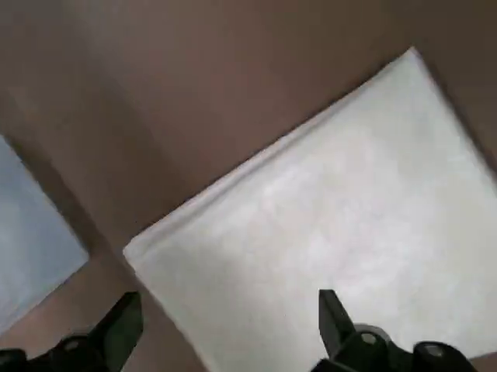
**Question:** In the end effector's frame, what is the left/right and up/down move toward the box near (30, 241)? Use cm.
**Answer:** 29.0 centimeters to the left, then 4.8 centimeters down

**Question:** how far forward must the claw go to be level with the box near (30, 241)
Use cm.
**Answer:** 24.4 centimeters

